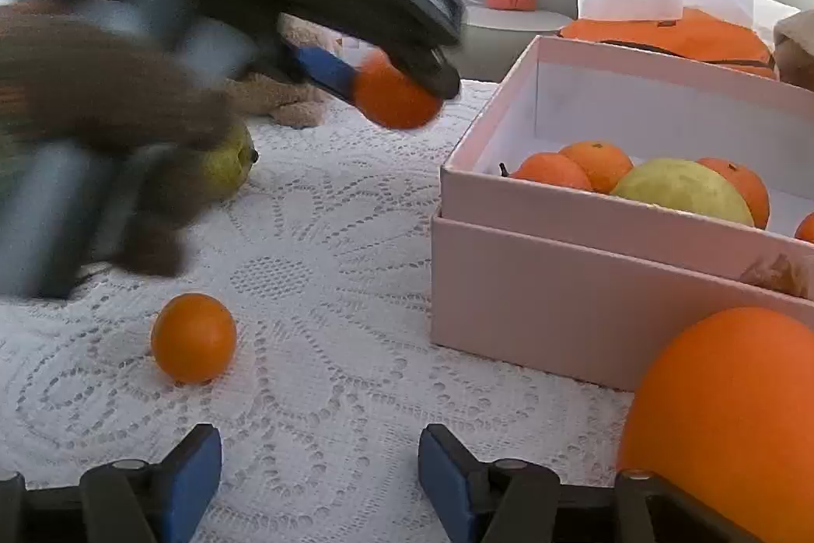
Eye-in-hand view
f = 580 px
Q1. If the pink box located at (559, 280) were nudged toward the picture's centre line, which way would it travel, right or left?
Options: right | left
A1. left

Q2. In the camera's view, which way would the plush toy located at (295, 105) need to slide to line up with the large orange located at (749, 410): left or right?
Options: right | left
A2. right

Q3. If a lamp at the camera lit two equally pale objects, which would get less light, the plush toy located at (295, 105) or the small orange located at (192, 333)?
Options: the small orange | the plush toy
A3. the plush toy

Q4. If this photo is mirrored horizontally, which side of the large orange located at (749, 410) will the small orange located at (192, 333) be on, left or right?
Options: right | left
A4. right

